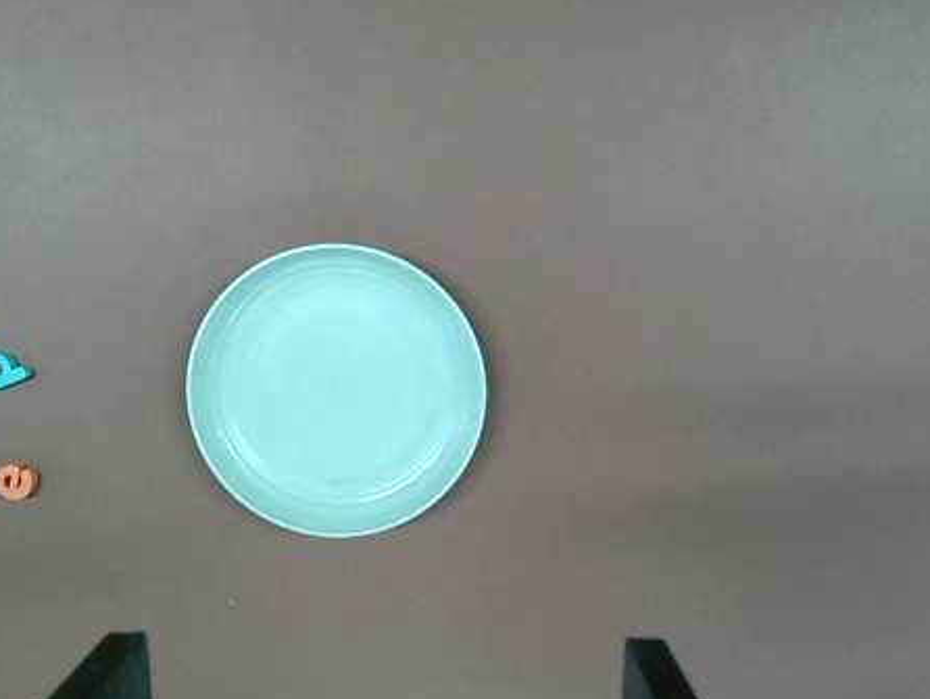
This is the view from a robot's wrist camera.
Side to side, the width of the green plate at pixel <338, 391> is about 7.8 inches.
